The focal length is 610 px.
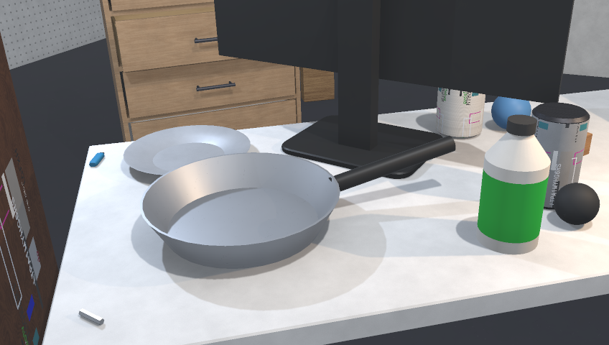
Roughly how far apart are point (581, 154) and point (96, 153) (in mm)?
709

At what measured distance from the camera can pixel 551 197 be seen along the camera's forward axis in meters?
0.76

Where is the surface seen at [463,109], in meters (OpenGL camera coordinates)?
(0.249, 0.098, -0.958)

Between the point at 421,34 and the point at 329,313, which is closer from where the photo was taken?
the point at 329,313

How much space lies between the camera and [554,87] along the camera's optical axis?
77.4 centimetres

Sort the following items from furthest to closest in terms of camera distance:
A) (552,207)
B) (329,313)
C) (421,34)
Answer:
(421,34)
(552,207)
(329,313)

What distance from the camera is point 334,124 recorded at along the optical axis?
103.3 cm

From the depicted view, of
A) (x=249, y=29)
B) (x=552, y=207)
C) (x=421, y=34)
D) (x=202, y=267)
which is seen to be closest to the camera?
(x=202, y=267)

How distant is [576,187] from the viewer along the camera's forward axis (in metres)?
0.72

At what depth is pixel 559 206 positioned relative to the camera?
2.380 ft

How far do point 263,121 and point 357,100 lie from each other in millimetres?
1197

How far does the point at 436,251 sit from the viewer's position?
0.69 meters

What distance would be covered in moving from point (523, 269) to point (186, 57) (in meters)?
1.40

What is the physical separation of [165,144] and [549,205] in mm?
580

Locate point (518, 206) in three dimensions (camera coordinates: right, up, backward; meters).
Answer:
(0.230, -0.037, -0.658)

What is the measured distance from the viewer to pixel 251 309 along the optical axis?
61.1cm

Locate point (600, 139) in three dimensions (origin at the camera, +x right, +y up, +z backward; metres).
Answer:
(0.469, 0.053, -0.969)

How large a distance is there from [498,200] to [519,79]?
0.690 ft

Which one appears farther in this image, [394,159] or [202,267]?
[394,159]

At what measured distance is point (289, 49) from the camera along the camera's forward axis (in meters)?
0.97

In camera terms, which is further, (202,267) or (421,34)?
(421,34)

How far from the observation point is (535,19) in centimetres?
75.5

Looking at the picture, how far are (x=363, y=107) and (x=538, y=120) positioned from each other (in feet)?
0.85
